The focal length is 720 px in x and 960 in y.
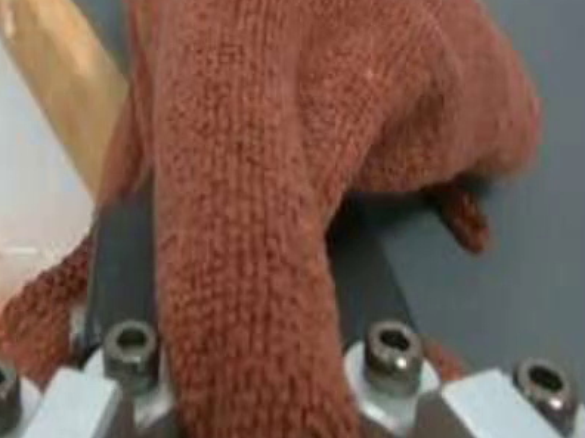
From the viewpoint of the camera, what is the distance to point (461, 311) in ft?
0.564

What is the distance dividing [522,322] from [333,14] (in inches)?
3.32

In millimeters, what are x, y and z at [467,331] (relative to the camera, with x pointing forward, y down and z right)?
(169, 18, 37)

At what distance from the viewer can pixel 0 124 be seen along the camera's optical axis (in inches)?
11.50

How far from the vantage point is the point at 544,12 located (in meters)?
0.303

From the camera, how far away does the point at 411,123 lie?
0.140 m

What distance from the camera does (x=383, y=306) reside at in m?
0.106

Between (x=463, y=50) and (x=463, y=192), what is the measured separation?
0.047 meters

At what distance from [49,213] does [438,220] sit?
0.180 metres

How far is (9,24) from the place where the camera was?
20.2cm

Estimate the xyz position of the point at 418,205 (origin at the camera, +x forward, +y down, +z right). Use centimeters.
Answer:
(19.1, -0.3, 3.1)

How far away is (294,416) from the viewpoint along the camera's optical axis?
0.267 ft

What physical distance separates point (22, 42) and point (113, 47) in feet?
0.116

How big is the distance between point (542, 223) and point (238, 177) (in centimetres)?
13.4

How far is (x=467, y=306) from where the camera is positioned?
174 millimetres

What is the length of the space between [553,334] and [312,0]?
95 mm

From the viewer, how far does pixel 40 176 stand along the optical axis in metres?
0.297

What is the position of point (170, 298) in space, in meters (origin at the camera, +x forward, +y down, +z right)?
(0.090, 0.008, -0.016)
